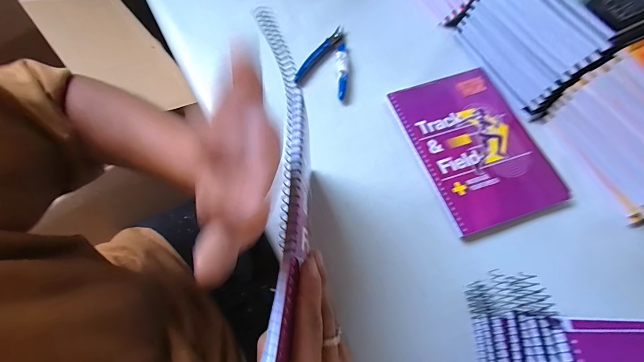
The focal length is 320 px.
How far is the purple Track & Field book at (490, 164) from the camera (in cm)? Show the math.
Opposite edges: (441, 79), (519, 221)
Physical size ~ 20.1 cm
Size in pixels = sqrt((519 - 441)**2 + (221 - 79)**2) = 162 px
Distance = focal length * physical size / size in pixels = 320 * 20.1 / 162 = 39.7 cm
